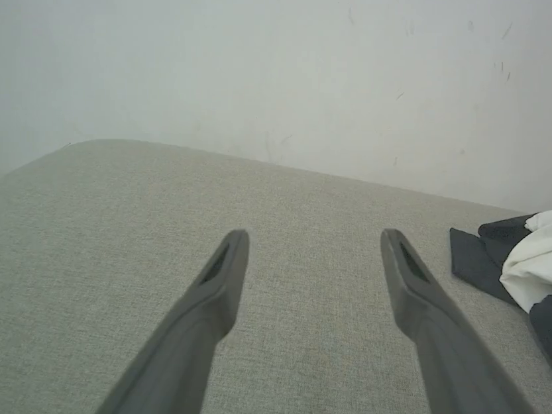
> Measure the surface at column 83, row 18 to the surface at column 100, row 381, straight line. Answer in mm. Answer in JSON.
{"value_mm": 648}
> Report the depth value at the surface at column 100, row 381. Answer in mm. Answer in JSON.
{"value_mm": 217}
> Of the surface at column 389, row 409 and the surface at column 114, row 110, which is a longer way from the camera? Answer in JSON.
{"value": "surface at column 114, row 110"}
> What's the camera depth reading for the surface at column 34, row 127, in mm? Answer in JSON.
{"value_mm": 764}
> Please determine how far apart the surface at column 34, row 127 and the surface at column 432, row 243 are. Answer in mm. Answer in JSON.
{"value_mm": 835}
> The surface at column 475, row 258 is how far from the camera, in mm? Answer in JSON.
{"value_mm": 321}
